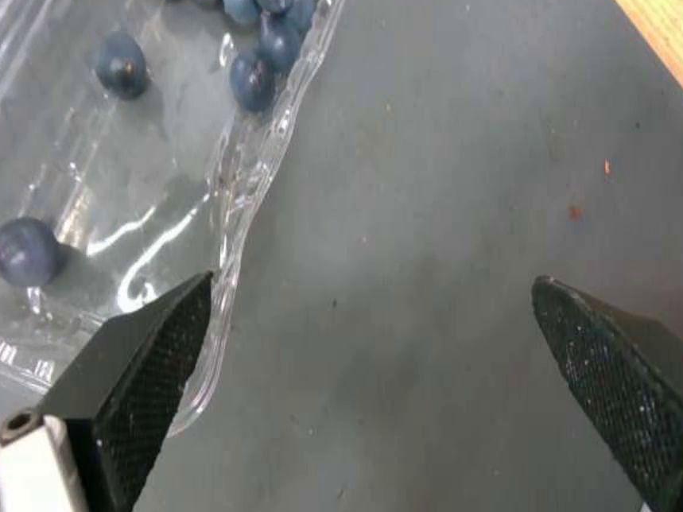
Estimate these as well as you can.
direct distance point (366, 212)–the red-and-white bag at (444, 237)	No red-and-white bag visible.
distance from camera to point (447, 475)	16.4 cm.
the tray at (114, 180) camera depth	16.0 cm.
